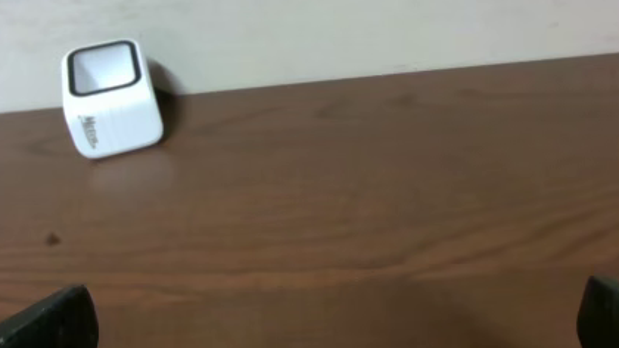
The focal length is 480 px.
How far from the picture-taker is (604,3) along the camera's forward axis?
1.764 ft

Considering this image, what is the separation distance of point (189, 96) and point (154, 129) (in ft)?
0.413

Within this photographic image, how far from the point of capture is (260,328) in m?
0.296

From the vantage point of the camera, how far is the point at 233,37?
57.2 centimetres

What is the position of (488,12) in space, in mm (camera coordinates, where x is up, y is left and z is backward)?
(191, -212, -547)

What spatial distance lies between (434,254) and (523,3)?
0.372m

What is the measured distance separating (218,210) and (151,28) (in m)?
0.286

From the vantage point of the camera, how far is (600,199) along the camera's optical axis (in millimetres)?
351

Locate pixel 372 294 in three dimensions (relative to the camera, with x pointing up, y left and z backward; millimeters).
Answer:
(-76, -40, -306)

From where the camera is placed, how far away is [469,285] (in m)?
0.301

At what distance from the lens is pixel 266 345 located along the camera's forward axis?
0.937ft

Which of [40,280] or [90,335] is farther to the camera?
[40,280]

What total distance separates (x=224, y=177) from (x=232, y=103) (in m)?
0.159

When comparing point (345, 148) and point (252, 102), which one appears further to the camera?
point (252, 102)

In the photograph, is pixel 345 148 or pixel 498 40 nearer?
pixel 345 148

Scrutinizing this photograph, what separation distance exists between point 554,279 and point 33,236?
1.296ft

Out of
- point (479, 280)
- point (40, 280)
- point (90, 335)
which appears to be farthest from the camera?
point (40, 280)

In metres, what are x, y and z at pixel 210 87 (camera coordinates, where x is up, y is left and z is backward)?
(0.110, 0.126, -0.609)

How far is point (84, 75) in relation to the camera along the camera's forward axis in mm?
503

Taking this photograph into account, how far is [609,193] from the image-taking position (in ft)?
1.167

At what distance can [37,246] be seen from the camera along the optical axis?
391 millimetres

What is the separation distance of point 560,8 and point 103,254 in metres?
0.548

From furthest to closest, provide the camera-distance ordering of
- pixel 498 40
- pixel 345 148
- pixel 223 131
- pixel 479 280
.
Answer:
pixel 498 40, pixel 223 131, pixel 345 148, pixel 479 280
